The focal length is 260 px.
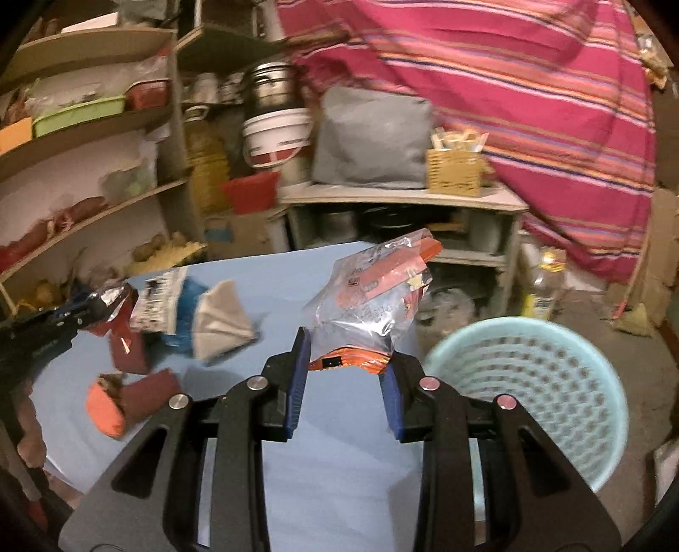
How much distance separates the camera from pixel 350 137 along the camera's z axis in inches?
30.82

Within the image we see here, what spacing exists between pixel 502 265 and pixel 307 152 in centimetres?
86.1

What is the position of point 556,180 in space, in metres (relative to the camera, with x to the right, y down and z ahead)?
(0.874, -0.364, 0.737)

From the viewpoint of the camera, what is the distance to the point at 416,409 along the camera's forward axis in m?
0.069

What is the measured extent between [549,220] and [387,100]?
32.45 inches

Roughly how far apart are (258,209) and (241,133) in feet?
1.694

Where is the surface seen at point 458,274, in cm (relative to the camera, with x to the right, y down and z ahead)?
(48.7, 1.7, 99.3)

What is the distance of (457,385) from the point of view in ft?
0.975

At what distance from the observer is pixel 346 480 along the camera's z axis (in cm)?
16.3

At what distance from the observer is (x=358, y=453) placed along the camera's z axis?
0.185 metres

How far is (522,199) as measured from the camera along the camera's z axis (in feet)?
2.814

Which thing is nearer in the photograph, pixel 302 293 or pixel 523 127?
pixel 302 293

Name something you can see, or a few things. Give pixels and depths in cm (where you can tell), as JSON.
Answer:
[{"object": "orange bag", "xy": [104, 408]}, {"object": "low cupboard", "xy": [402, 221], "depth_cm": 84.0}, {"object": "light blue mesh basket", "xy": [530, 382]}, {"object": "black-and-white bag", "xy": [159, 306], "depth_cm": 28.5}, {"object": "blue wrapper", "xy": [182, 340], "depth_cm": 29.4}, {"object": "bottle", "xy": [542, 285], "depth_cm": 78.9}]

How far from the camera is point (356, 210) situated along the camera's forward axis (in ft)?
3.039

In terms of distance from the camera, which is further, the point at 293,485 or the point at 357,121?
the point at 357,121

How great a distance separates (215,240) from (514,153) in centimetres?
120.4

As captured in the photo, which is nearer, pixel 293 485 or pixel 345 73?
pixel 293 485

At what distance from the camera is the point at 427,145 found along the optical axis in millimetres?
699
